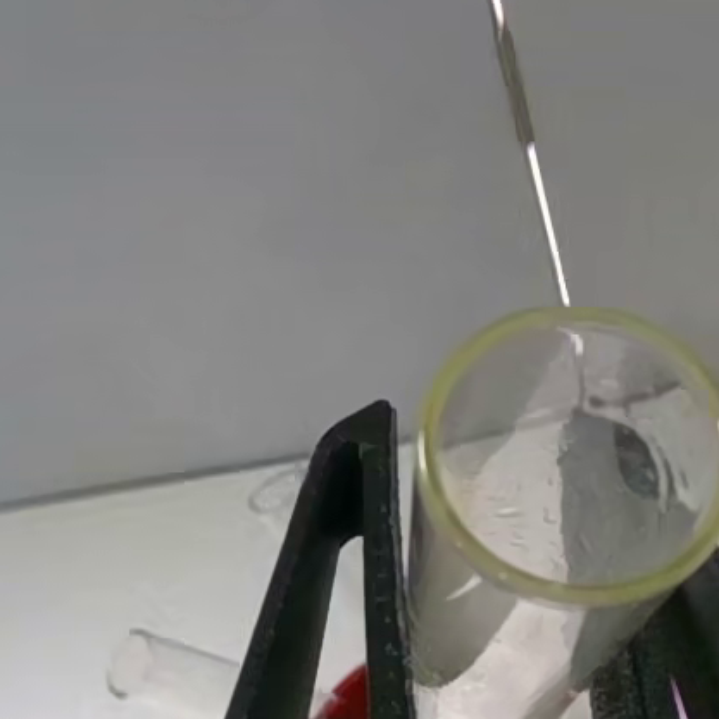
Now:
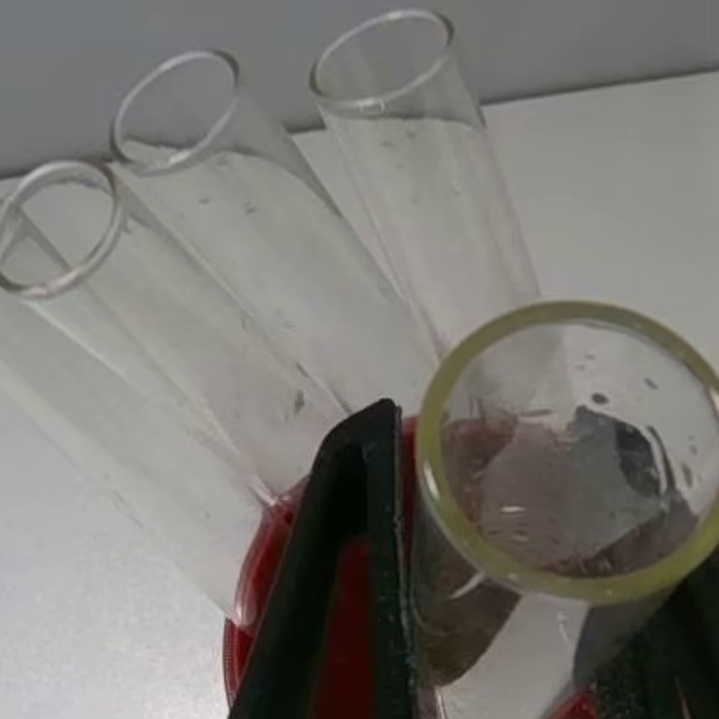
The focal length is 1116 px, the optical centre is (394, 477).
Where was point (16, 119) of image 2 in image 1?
[112, 457]
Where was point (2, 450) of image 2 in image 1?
[106, 690]
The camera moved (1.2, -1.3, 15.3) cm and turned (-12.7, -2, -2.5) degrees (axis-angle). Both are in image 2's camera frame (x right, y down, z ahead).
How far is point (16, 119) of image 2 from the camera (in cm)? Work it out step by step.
In image 1: (112, 457)
Lens distortion: small
With the camera's turn undone = (112, 457) rotated by (12.7, 2, 2.5) degrees = (152, 194)
Disparity in x = 152 - 16 = 136 px
Pixels from centre = 152 - 394 = -242 px
Depth = (focal length · move right - pixels from centre · move ahead) / disparity = (1116 · 1.2 - (-242) · 15.3) / 136 = (1339.2 - (-3702.6)) / 136 = 5041.8 / 136 = 37.1 cm
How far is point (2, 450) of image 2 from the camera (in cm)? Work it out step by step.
In image 1: (106, 690)
Lens distortion: small
With the camera's turn undone = (106, 690) rotated by (12.7, 2, 2.5) degrees = (148, 428)
Disparity in x = 148 - 2 = 146 px
Pixels from centre = 148 - 394 = -246 px
Depth = (focal length · move right - pixels from centre · move ahead) / disparity = (1116 · 1.2 - (-246) · 15.3) / 146 = (1339.2 - (-3763.8)) / 146 = 5103 / 146 = 35.0 cm
